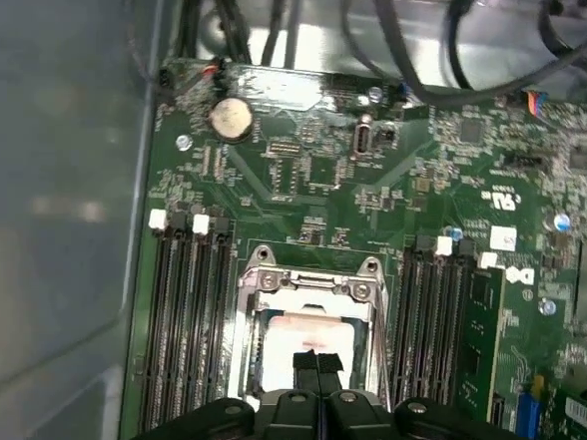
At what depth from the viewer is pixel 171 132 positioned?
0.668ft

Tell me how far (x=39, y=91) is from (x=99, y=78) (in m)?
0.037

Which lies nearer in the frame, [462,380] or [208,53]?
[462,380]

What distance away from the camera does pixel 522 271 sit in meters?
0.204

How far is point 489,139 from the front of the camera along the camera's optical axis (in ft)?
0.671

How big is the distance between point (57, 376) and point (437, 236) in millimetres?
169

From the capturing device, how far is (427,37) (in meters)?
0.218

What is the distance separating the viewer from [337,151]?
20.4 centimetres

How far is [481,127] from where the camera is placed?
0.204 metres

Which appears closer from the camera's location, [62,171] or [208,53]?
[62,171]

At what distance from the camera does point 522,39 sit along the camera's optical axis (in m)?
0.219

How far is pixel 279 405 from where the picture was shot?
0.360 feet

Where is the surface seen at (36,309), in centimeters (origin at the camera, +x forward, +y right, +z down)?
(12.7, -8.3, 2.9)

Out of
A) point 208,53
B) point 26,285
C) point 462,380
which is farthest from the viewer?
point 208,53

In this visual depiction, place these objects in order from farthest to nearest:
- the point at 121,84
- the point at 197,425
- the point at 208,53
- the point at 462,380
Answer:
the point at 208,53, the point at 462,380, the point at 121,84, the point at 197,425

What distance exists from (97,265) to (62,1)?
0.099 metres

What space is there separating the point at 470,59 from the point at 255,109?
124mm

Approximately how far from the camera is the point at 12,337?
0.117m

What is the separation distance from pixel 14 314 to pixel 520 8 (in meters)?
0.277

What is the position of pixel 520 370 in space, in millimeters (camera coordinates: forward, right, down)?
(203, 118, 78)

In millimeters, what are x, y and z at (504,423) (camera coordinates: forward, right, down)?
(204, 110, 106)

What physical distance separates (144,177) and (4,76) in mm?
102

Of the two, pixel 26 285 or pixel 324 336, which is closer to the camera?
pixel 26 285
